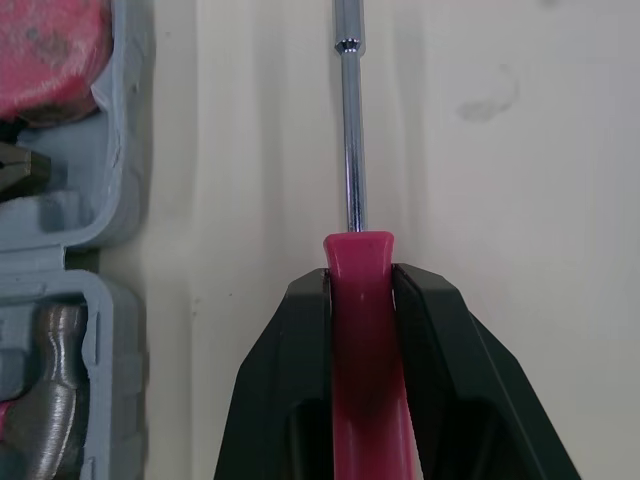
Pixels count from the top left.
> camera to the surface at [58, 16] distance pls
About 147 mm.
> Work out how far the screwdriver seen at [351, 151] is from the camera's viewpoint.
About 122 mm.
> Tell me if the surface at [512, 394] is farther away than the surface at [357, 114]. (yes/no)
No.
